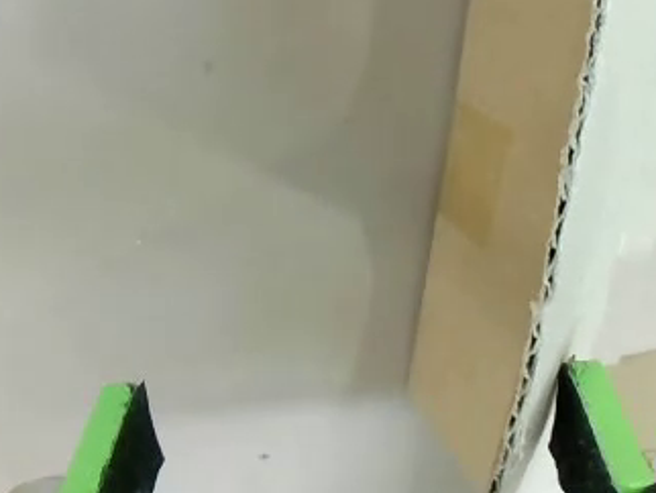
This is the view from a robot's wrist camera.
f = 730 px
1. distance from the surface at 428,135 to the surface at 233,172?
81 millimeters.
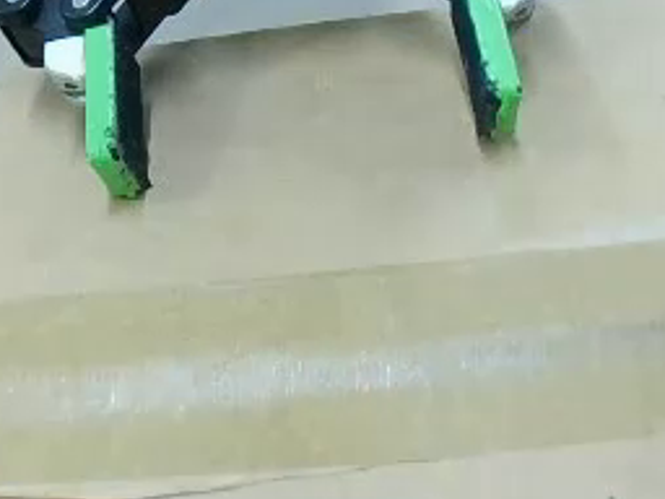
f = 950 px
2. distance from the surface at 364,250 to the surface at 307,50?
94 millimeters.
